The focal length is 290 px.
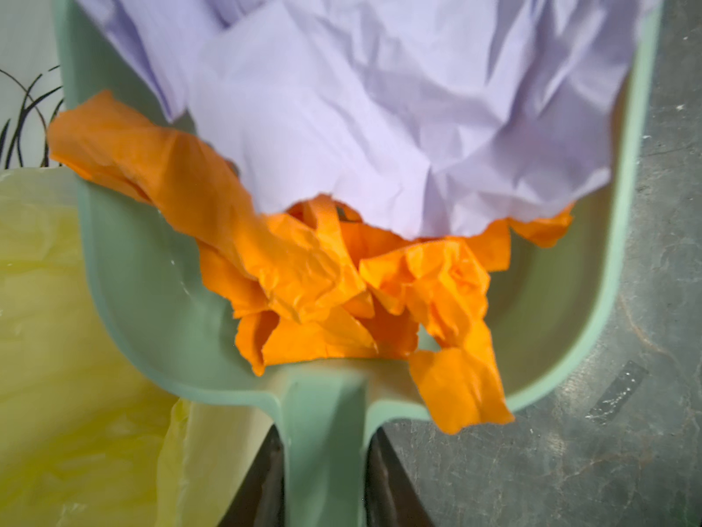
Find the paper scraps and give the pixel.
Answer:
(319,282)

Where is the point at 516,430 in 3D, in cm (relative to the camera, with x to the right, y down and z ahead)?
(18.1, 17.2, 33.9)

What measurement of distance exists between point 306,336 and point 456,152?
2.30 inches

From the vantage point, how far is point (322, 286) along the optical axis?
71 mm

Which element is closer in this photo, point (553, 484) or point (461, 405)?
point (461, 405)

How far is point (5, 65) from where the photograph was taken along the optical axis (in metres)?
0.281

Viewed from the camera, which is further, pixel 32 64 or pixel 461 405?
pixel 32 64

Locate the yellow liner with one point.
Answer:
(23, 341)

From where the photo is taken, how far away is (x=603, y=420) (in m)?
0.325

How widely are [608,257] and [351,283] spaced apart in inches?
2.30

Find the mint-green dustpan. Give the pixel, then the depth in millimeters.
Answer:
(127, 282), 86 millimeters

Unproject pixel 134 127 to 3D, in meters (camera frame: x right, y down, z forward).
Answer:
(-0.054, -0.032, 0.069)

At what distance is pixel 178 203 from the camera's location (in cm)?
7.1

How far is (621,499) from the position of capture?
0.316m

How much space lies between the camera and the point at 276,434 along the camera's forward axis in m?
0.084

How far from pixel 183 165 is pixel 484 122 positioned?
0.070 meters

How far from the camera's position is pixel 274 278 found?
7.1cm

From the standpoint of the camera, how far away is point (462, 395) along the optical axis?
0.072m

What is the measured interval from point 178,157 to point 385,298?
60 millimetres

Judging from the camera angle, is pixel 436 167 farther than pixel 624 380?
No
